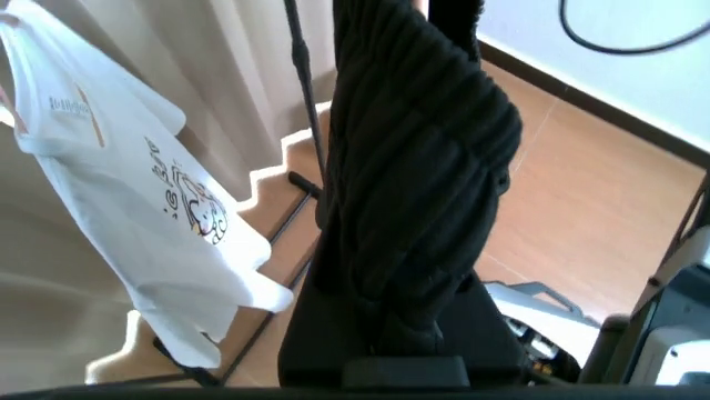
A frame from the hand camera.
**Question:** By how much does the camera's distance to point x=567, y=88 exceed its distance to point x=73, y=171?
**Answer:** 1.15m, approximately.

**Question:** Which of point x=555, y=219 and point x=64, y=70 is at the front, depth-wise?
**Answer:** It's point x=64, y=70.

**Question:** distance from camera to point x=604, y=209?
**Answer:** About 1.38m from the camera.

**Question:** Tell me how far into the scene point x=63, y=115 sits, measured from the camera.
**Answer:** It's roughly 0.38m from the lens.

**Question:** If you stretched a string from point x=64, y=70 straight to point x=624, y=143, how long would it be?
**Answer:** Somewhere around 1.81m.

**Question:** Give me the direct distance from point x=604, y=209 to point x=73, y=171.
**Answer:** Straight line: 1.62m.

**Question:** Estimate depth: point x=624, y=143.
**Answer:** Estimated at 1.48m.

